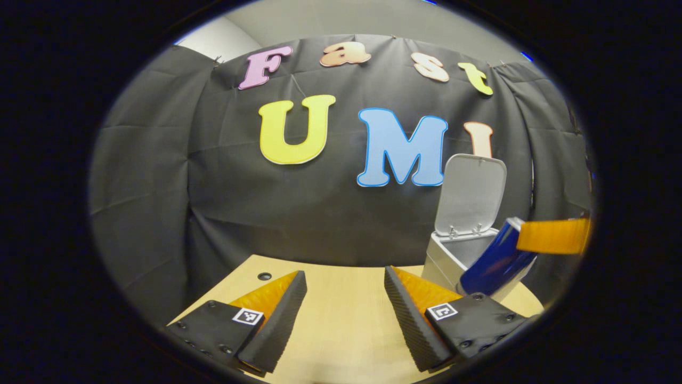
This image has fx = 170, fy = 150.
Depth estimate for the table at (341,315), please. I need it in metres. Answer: 0.385 metres
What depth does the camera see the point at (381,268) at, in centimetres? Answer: 66.5 centimetres
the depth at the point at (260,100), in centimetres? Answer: 61.1 centimetres
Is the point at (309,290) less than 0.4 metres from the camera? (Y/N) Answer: N
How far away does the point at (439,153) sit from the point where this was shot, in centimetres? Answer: 58.5 centimetres
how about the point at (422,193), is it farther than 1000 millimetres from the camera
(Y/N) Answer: N
